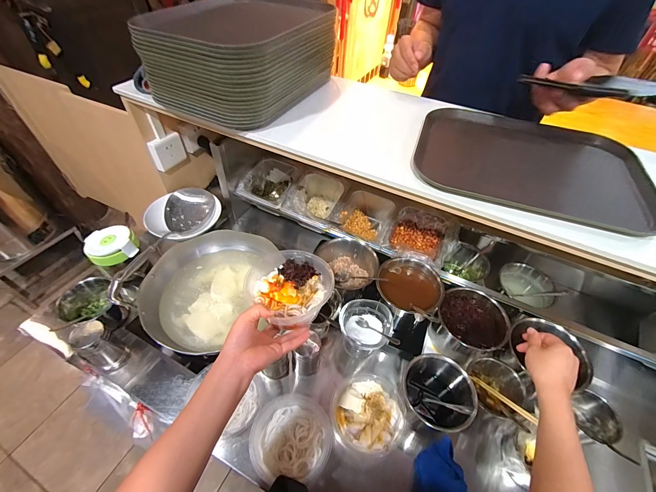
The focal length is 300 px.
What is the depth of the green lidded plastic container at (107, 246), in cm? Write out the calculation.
Endpoints: (83, 249), (139, 249)
True size ≈ 14.5 cm
Size in pixels = 139 - 83 = 56 px
Depth = focal length × true size / size in pixels = 300 × 14.5 / 56 = 77.7 cm
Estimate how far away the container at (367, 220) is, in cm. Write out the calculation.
Endpoints: (343, 207), (389, 225)
True size ≈ 14.4 cm
Size in pixels = √((389 - 343)² + (225 - 207)²) = 49 px
Depth = focal length × true size / size in pixels = 300 × 14.4 / 49 = 88.2 cm
